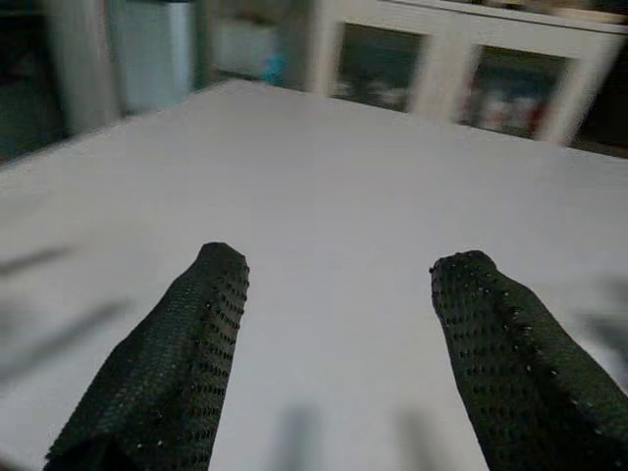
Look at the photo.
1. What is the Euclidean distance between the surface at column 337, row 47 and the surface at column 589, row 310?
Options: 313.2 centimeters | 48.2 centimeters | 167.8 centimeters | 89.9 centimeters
89.9 centimeters
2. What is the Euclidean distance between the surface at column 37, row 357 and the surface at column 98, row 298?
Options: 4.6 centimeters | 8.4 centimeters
4.6 centimeters
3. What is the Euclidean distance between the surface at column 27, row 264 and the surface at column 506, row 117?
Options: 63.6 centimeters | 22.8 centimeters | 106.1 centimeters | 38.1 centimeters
106.1 centimeters
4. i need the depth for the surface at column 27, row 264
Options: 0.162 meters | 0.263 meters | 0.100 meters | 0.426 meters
0.263 meters
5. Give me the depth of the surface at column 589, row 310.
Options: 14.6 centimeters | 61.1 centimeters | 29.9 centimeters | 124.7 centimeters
29.9 centimeters
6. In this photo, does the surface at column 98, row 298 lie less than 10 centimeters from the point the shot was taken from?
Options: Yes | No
No
